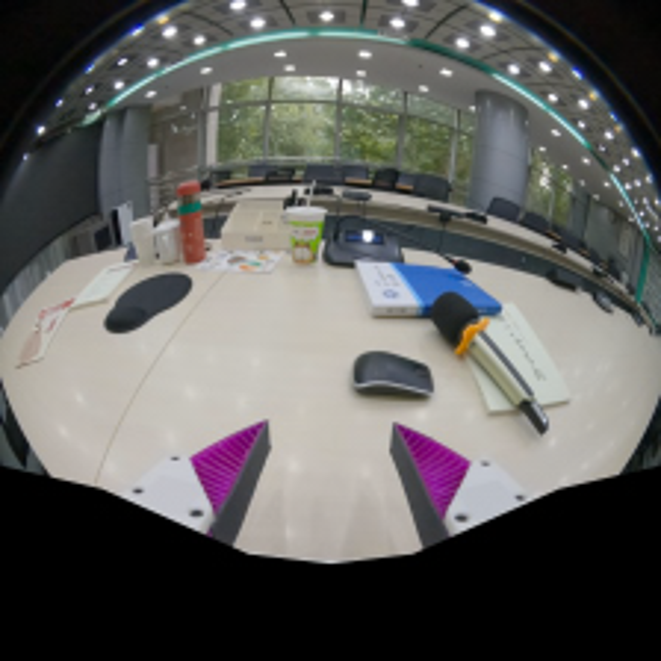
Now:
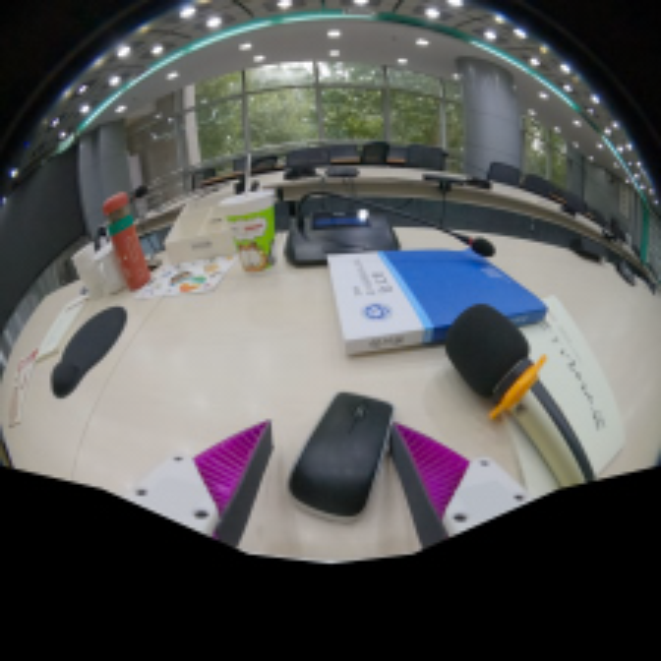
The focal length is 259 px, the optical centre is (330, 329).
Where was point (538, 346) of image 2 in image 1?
[493, 328]
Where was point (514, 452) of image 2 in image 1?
[473, 376]
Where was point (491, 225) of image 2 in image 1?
[484, 256]
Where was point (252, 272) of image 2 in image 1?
[300, 264]
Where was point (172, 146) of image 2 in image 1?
[191, 141]
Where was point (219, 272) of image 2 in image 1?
[272, 261]
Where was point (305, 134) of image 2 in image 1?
[317, 147]
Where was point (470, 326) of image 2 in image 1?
[444, 301]
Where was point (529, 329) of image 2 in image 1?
[488, 318]
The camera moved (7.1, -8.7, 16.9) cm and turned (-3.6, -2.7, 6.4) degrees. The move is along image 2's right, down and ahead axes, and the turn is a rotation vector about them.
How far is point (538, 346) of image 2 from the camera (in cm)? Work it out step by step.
Same point in image 1: (493, 328)
Lens distortion: too large to triangulate
Estimated depth: about 24.6 cm
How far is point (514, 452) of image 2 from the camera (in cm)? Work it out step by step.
Same point in image 1: (473, 376)
Lens distortion: too large to triangulate
Estimated depth: about 16.4 cm
